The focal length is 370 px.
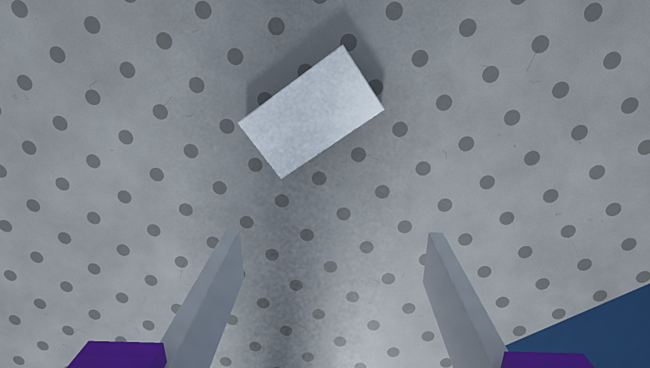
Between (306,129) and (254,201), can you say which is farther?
(254,201)

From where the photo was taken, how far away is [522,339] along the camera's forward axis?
133.3cm

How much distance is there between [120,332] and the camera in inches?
12.73

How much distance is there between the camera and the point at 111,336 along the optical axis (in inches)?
12.80

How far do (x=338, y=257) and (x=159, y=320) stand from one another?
165mm

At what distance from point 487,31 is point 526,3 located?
0.03 metres

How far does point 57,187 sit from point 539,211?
0.35 m

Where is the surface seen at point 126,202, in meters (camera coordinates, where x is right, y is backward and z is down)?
(-0.148, -0.280, 0.013)

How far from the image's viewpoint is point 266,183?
0.27 m

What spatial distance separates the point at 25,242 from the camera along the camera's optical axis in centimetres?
29.7

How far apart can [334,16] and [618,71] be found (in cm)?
18.1

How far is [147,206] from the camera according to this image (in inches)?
11.06

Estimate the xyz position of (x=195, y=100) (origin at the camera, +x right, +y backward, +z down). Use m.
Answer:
(-0.087, -0.252, -0.056)

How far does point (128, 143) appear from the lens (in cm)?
26.5

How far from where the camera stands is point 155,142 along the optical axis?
264 millimetres

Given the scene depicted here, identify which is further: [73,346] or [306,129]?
[73,346]

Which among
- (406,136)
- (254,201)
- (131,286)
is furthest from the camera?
(131,286)

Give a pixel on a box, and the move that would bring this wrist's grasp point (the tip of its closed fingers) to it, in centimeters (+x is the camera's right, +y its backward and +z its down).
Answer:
(312, 113), offset (-1.1, -9.3, -6.9)
